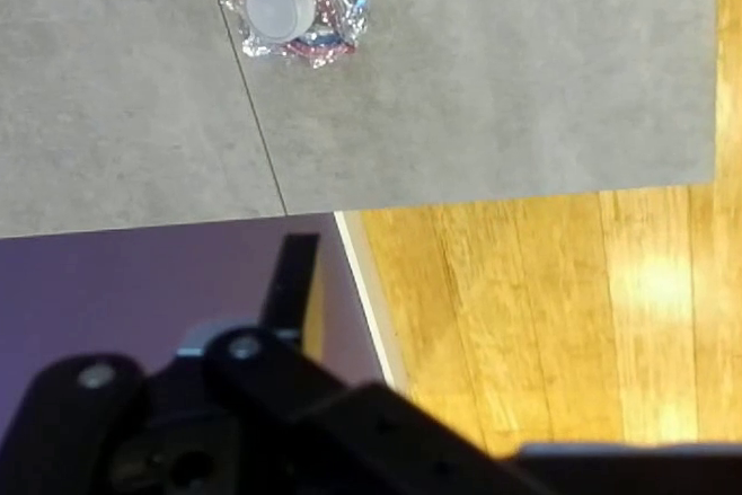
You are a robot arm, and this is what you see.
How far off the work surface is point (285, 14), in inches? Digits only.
2.0

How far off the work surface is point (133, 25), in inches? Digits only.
0.0

